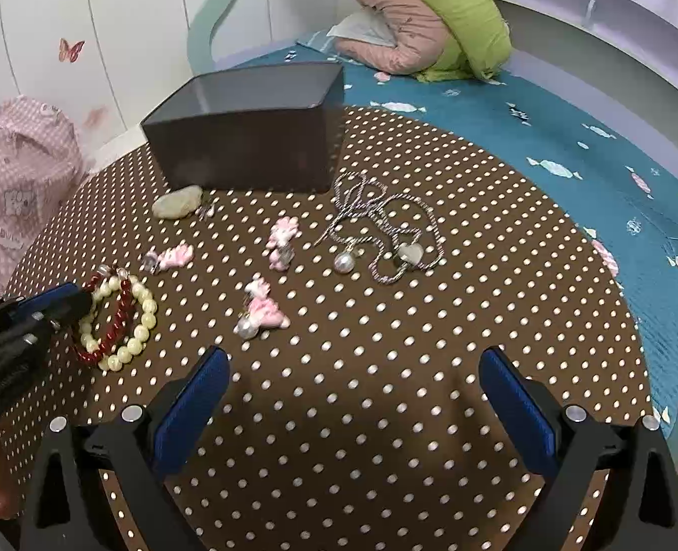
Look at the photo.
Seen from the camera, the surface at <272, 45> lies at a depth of 47 inches.
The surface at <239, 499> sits 4 inches from the camera.
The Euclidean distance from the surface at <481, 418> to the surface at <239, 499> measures 5 inches.
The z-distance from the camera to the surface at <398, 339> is 6 inches.
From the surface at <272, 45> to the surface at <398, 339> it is 63 inches.
